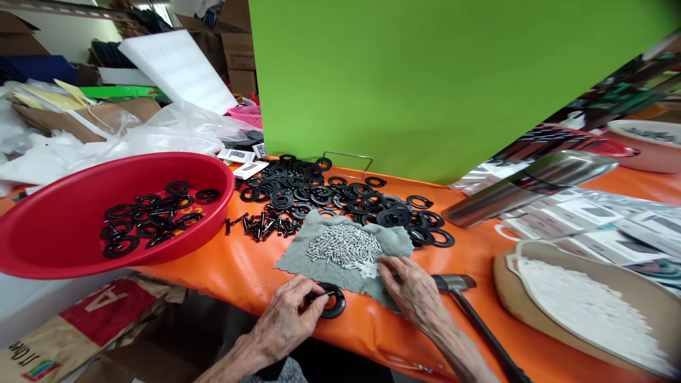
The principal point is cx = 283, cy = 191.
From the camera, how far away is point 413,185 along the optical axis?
50.9cm

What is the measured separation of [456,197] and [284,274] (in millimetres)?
564

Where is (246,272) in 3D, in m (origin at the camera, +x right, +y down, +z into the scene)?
(-0.069, 0.199, 0.307)

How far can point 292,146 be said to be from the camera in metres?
0.573

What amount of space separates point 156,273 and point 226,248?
13.8 centimetres

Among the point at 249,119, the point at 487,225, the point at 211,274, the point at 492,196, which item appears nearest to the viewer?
the point at 211,274

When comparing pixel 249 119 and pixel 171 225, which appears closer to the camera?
pixel 171 225

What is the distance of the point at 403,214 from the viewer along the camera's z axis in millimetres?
380

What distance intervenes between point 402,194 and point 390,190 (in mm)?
33

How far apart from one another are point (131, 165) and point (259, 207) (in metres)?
0.327

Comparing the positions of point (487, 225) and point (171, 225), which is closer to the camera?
point (171, 225)

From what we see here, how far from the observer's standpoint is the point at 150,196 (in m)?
0.449

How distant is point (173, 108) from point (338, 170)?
575 millimetres

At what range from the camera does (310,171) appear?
55.3 cm

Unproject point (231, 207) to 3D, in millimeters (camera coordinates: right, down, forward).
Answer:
(-136, 55, 437)

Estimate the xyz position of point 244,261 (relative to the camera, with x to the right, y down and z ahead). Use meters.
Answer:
(-0.077, 0.181, 0.324)

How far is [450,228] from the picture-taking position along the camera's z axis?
0.403 metres

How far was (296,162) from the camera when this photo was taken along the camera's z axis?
1.791 ft

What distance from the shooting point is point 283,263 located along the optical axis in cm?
32.1

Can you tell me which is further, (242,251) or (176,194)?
(176,194)

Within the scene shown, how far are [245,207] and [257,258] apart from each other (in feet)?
0.554

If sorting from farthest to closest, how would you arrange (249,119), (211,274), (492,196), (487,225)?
1. (249,119)
2. (487,225)
3. (492,196)
4. (211,274)

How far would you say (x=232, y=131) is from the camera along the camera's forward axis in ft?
2.159
